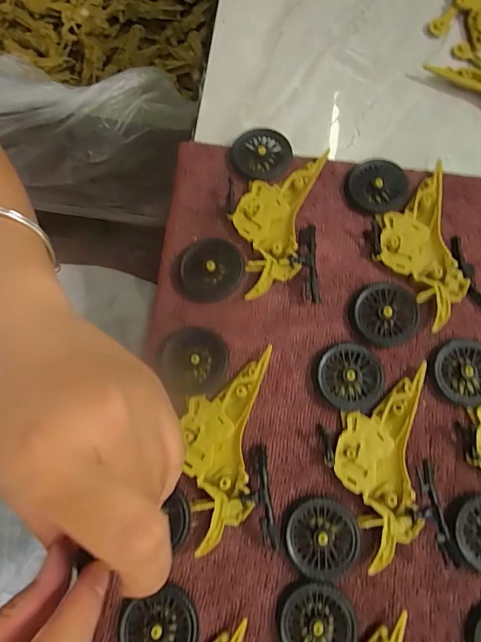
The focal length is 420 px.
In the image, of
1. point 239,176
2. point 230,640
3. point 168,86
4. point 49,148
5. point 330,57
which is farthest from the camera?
point 49,148

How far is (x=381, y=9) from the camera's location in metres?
0.30

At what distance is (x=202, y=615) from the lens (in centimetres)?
21.0

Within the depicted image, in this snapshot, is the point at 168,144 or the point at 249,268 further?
the point at 168,144

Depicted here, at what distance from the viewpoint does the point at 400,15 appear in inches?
11.93

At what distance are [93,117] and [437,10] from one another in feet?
1.00

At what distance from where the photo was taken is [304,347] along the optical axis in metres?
0.24

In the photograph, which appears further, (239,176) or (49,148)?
(49,148)

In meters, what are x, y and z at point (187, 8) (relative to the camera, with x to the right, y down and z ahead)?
(-0.077, -0.461, 0.623)

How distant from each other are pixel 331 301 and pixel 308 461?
9.2 centimetres

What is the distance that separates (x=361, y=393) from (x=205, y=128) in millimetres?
206

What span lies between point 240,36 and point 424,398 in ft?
0.91

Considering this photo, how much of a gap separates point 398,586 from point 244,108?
0.999 ft

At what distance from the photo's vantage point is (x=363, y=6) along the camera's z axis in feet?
0.99

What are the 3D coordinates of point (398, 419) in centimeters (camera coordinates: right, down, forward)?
(8.6, 5.3, 22.5)

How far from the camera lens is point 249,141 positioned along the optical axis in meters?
0.27

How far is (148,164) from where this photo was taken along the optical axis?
0.48 meters

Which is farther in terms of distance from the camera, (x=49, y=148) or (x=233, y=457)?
(x=49, y=148)

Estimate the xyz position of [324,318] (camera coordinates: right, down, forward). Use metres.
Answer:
(0.050, -0.001, 0.247)

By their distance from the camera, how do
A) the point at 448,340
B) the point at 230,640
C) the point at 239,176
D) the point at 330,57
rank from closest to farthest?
1. the point at 230,640
2. the point at 448,340
3. the point at 239,176
4. the point at 330,57

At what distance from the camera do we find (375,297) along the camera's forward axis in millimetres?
242

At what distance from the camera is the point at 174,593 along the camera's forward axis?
21.1cm

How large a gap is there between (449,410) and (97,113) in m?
0.39
